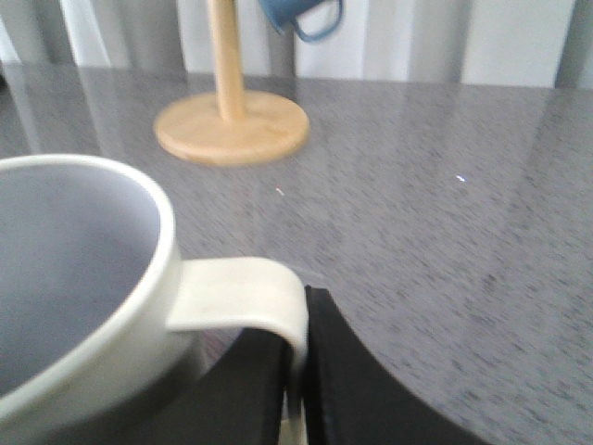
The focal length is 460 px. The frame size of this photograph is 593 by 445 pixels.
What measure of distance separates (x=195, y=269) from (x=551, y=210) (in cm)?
27.8

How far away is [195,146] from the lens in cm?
36.0

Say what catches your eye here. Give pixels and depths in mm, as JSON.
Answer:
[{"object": "cup", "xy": [83, 270], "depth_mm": 146}]

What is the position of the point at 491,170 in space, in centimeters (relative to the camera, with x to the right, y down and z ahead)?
(15.0, -3.1, 34.8)

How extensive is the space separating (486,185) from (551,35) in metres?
0.237

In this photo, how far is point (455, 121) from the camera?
1.387 ft

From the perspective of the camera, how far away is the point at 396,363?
205mm

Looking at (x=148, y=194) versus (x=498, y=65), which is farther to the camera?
(x=498, y=65)

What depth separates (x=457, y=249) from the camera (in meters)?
0.271

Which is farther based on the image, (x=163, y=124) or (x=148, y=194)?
(x=163, y=124)

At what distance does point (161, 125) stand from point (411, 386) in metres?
0.293

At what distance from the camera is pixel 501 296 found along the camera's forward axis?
9.41 inches

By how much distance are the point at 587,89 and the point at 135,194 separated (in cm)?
53.0

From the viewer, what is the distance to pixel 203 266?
10.5 centimetres

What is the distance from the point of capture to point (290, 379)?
0.095 metres

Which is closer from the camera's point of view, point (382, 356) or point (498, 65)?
point (382, 356)

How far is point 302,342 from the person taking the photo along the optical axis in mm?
93

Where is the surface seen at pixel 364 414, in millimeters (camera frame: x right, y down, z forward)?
(10, 28, 63)
